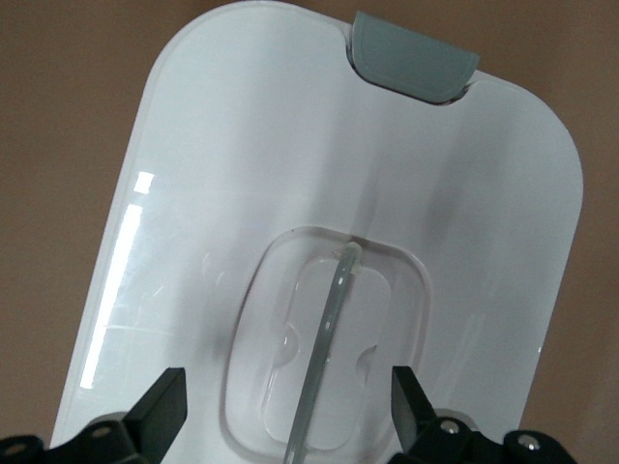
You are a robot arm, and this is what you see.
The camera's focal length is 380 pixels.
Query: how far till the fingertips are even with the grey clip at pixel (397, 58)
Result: around 1.4 in
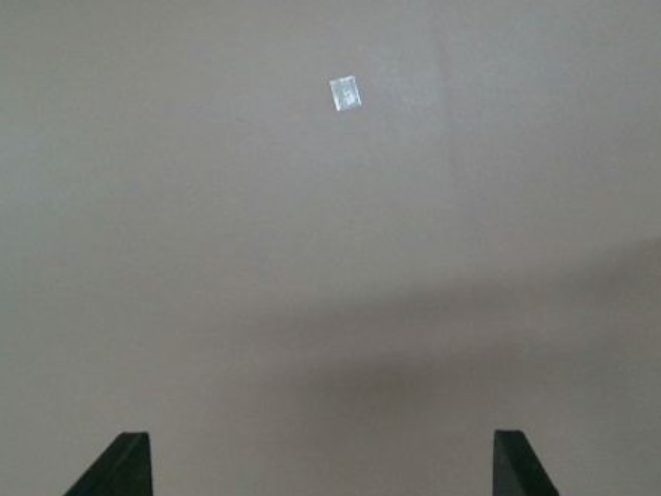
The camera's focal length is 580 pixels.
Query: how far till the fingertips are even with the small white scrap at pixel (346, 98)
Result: around 15.9 in
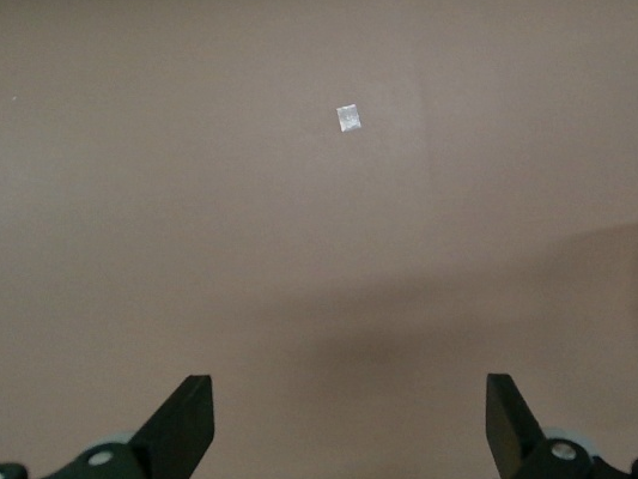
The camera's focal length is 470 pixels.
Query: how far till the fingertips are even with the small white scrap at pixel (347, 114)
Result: around 16.4 in
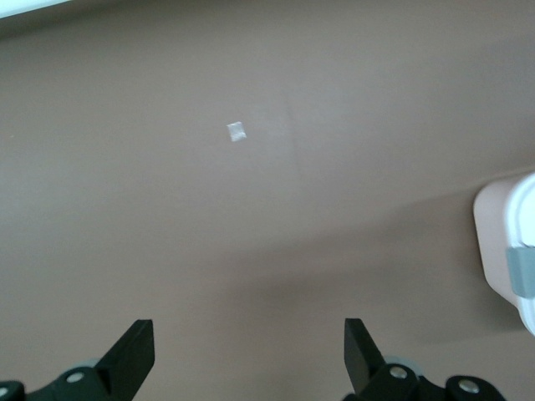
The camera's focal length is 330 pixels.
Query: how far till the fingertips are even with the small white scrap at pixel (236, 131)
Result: around 16.0 in
